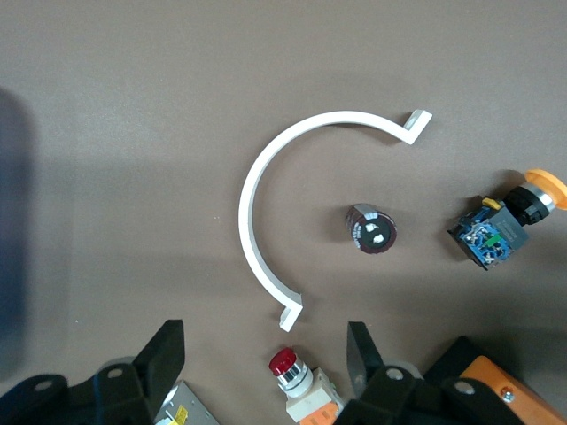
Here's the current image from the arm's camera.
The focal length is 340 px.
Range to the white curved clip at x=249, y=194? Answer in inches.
10.0 in.
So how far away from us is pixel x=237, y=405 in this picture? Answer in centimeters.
31.1 cm.
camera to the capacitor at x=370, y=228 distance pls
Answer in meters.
0.234 m.
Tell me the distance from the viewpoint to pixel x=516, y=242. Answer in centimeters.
24.8 cm.
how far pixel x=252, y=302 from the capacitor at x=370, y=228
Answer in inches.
4.9 in.
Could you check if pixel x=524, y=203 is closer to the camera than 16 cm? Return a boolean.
False
